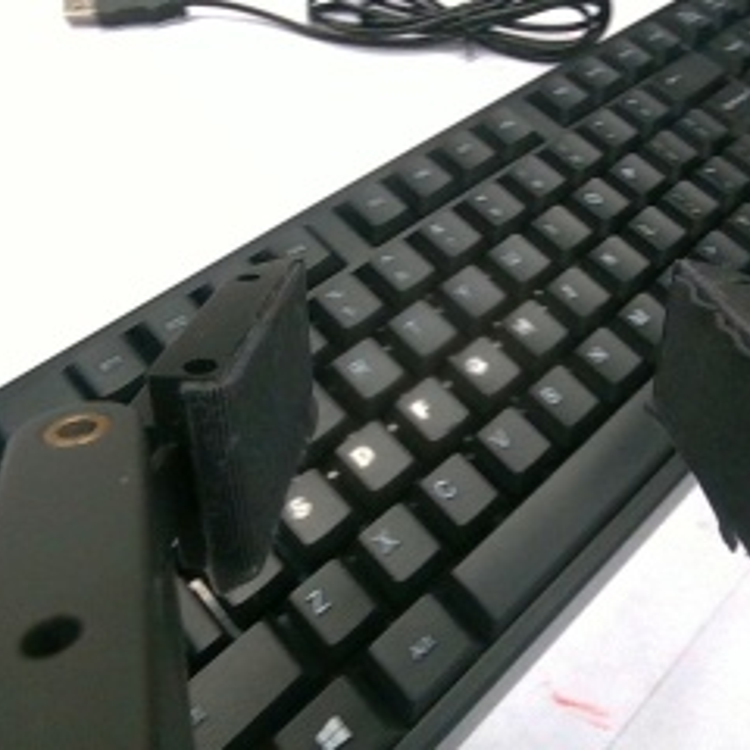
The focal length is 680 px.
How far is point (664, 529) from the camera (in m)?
0.178
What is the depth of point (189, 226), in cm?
21.5
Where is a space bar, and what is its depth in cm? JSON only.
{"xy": [501, 573], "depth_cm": 15.0}
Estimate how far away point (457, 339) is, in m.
0.180
